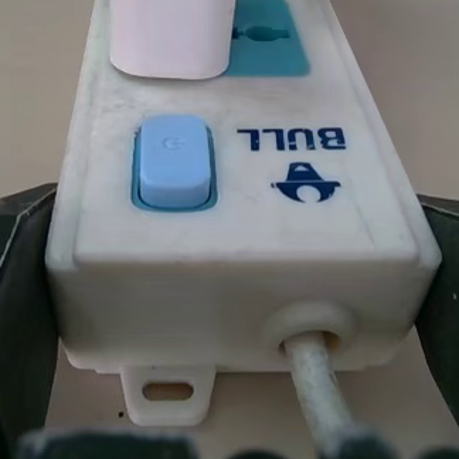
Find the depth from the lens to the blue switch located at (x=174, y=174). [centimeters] 8.2 centimeters or so.
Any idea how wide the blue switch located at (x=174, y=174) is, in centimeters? Close to 1.1 centimeters.
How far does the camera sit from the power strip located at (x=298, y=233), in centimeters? I'd estimate 7.9 centimeters.
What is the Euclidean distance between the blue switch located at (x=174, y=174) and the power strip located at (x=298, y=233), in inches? I get 0.8 inches.
